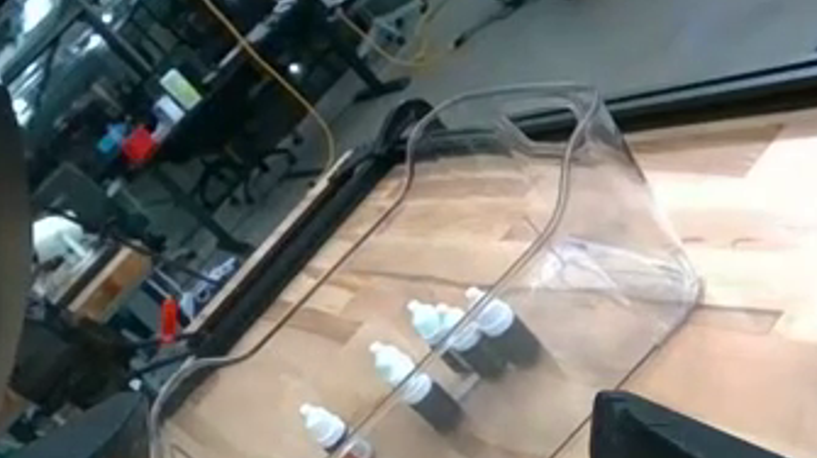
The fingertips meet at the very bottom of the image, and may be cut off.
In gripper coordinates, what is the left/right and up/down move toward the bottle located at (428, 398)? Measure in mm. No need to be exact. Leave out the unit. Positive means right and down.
[49, 141]
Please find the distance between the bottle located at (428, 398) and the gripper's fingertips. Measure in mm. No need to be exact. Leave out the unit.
319
